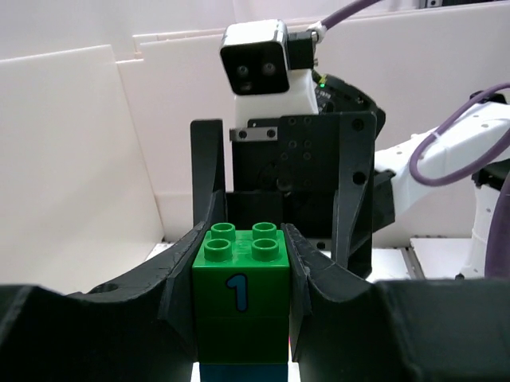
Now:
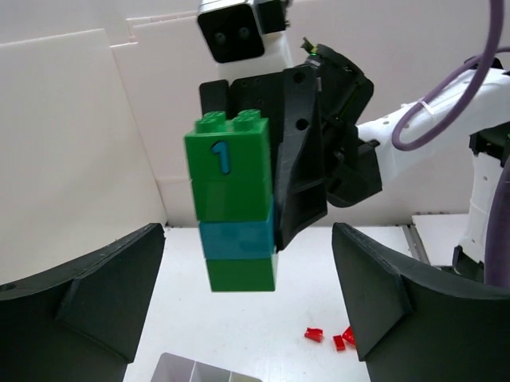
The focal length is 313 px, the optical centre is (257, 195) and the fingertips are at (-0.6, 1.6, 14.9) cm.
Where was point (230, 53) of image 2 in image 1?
[251, 87]
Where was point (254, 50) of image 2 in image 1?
[277, 86]
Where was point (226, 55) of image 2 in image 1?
[247, 88]
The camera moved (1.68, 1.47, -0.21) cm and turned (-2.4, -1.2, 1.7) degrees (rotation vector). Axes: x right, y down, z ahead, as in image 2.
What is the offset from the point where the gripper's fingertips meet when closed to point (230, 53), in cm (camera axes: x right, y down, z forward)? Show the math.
In image 1: (251, 87)
Lens distortion: small
With the camera's turn undone = (251, 87) rotated by (2.4, 1.2, -1.7) degrees = (254, 72)
Parallax in x = 254 - 230 = 24 px
Pixels from centre = 254 - 257 = -3 px
Depth = (focal length × move right - pixels from centre × move ahead) / parallax = (313 × 1.68 - (-3) × (-0.21)) / 24 = (525.84 - 0.63) / 24 = 525.21 / 24 = 21.9 cm
Right of the camera = (x - centre x) × depth / focal length = (230 - 257) × 21.9 / 313 = -1.9 cm
Down from the camera = (y - centre y) × depth / focal length = (53 - 195) × 21.9 / 313 = -9.9 cm
Offset = (right, down, depth) - fingertips = (-1.9, -9.9, 21.9) - (-0.6, 1.6, 14.9) = (-1.3, -11.5, 7.0) cm
Would closing now pinch that exact spot? no
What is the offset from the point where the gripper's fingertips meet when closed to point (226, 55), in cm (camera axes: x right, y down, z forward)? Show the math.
In image 1: (247, 88)
Lens distortion: small
With the camera's turn undone = (247, 88) rotated by (2.4, 1.2, -1.7) degrees = (250, 73)
Parallax in x = 250 - 226 = 24 px
Pixels from centre = 250 - 257 = -7 px
Depth = (focal length × move right - pixels from centre × move ahead) / parallax = (313 × 1.68 - (-7) × (-0.21)) / 24 = (525.84 - 1.47) / 24 = 524.37 / 24 = 21.8 cm
Right of the camera = (x - centre x) × depth / focal length = (226 - 257) × 21.8 / 313 = -2.2 cm
Down from the camera = (y - centre y) × depth / focal length = (55 - 195) × 21.8 / 313 = -9.8 cm
Offset = (right, down, depth) - fingertips = (-2.2, -9.8, 21.8) - (-0.6, 1.6, 14.9) = (-1.6, -11.4, 6.9) cm
Would closing now pinch that exact spot? no
